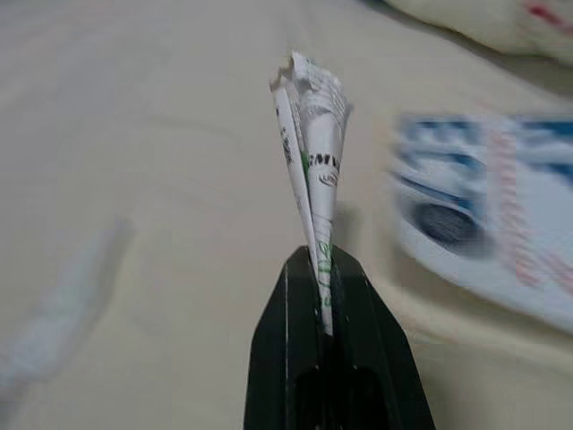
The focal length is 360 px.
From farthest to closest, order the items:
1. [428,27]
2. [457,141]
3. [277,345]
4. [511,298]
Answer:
1. [428,27]
2. [457,141]
3. [511,298]
4. [277,345]

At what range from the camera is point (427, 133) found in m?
0.193

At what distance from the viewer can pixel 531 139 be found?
0.172m

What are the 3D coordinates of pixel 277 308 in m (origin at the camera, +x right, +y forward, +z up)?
(-0.002, 0.076, -0.020)

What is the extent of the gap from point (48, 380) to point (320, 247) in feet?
0.567

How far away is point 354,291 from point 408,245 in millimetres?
63

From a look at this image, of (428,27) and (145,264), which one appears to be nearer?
(145,264)

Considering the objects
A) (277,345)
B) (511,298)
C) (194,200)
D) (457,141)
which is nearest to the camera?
(277,345)

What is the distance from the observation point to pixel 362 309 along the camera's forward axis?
0.074 m

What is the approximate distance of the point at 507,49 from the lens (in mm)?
250

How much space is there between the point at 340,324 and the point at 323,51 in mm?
289

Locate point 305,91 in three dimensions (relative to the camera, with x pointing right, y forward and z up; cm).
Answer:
(0.6, 11.9, 3.9)

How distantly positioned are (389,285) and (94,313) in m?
0.156

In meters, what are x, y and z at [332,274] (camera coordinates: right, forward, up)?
(0.011, 0.086, -0.015)

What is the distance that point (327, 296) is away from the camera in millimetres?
81

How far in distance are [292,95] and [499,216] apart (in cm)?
9.3

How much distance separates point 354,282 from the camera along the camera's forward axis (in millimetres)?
80

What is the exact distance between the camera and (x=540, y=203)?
143mm

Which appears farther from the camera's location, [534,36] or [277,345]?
[534,36]

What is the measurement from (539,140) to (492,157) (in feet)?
0.085

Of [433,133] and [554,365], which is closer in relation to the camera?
[554,365]

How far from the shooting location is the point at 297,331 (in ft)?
0.230

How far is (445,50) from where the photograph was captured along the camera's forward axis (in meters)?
0.268
